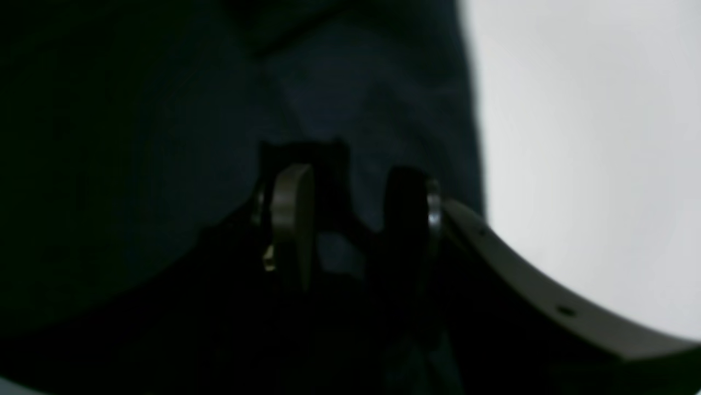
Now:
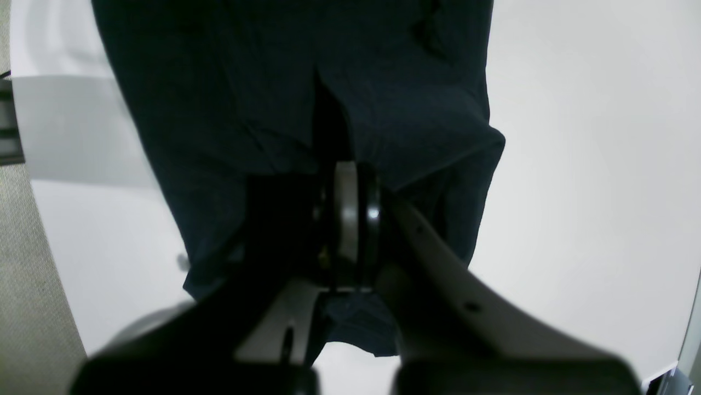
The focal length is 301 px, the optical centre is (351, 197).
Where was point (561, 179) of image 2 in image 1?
[548, 190]
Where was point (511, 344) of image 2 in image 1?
on the gripper
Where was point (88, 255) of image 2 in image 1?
out of view
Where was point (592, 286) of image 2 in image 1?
[652, 304]
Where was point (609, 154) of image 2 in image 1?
[609, 114]
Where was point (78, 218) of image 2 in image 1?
out of view
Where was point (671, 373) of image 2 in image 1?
out of view
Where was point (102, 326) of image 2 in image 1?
out of view
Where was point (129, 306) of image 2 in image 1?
out of view
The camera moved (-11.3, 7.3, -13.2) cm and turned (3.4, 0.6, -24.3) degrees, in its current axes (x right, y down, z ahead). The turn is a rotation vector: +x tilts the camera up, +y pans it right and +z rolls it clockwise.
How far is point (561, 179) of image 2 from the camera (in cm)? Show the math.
In image 1: (548, 190)
Lens distortion: small
With the camera's turn undone = (548, 190) rotated by (-3.4, -0.6, 24.3) degrees = (527, 289)
Disparity in y = 289 - 179 = 110 px
Pixels from centre = 289 - 197 = 92 px
Depth = (focal length * move down - pixels from centre * move ahead) / disparity = (301 * 7.3 - 92 * (-13.2)) / 110 = (2197.3 - (-1214.4)) / 110 = 3411.7 / 110 = 31.0 cm
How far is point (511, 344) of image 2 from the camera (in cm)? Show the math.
In image 1: it moves with the camera, so can't triangulate
Estimated depth ≈ 4.8 cm
